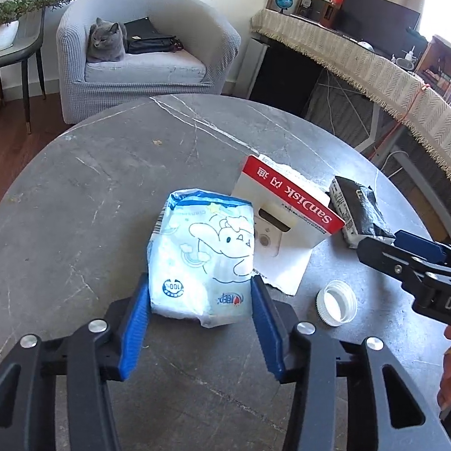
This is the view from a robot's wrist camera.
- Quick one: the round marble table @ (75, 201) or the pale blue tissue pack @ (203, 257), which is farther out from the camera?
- The round marble table is further away.
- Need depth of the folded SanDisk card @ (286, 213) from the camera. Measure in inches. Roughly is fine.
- The camera is 6 inches from the folded SanDisk card @ (286, 213).
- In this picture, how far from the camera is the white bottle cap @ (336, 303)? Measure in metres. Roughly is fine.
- It's 0.14 metres away.
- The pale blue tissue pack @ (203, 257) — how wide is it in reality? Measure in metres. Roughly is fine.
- Approximately 0.06 metres.
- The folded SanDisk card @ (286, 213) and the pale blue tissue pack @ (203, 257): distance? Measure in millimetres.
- That's roughly 72 millimetres.
